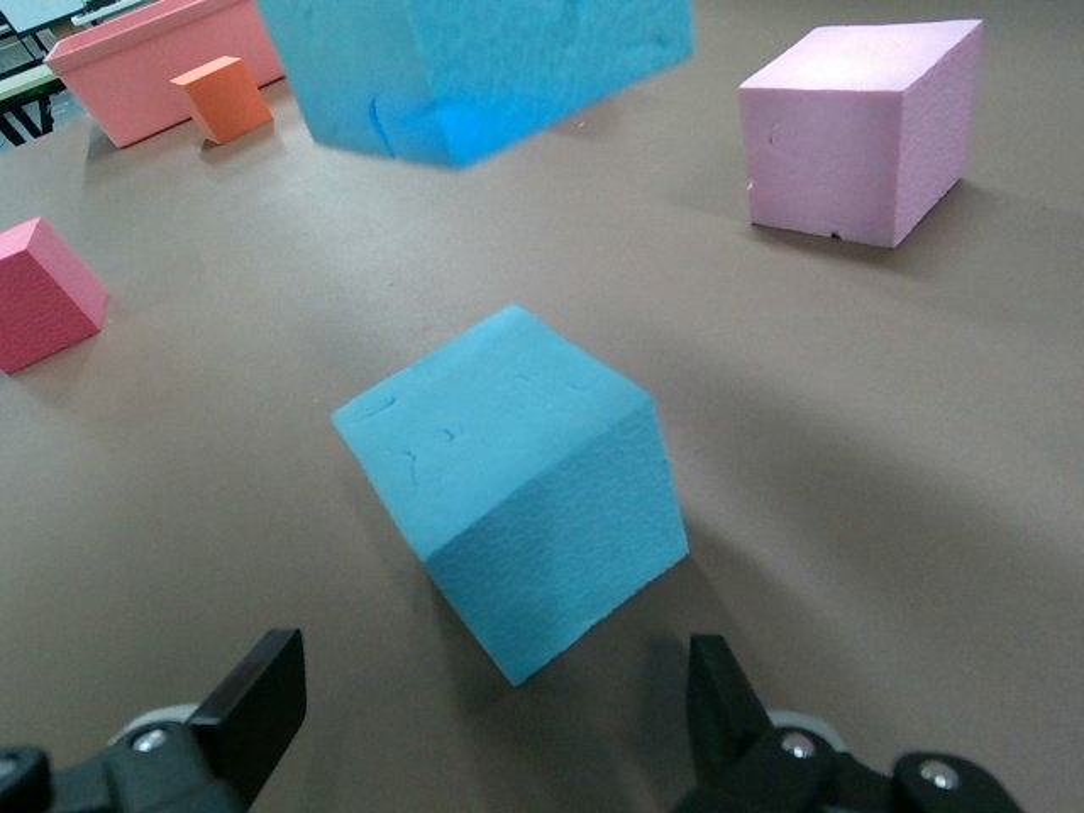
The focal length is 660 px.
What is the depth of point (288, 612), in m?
0.21
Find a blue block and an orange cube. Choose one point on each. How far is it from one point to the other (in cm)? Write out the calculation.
Blue block: pixel (415, 80), depth ~ 11.0 cm
Orange cube: pixel (227, 105), depth ~ 67.6 cm
Gap across the image ~ 40.4 cm
Depth gap = 67.6 - 11.0 = 56.6 cm
Straight-line distance = sqrt(gap across the image**2 + depth gap**2) = sqrt(40.4**2 + 56.6**2) = 69.5 cm
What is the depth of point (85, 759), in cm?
19.0
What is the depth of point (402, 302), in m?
0.34
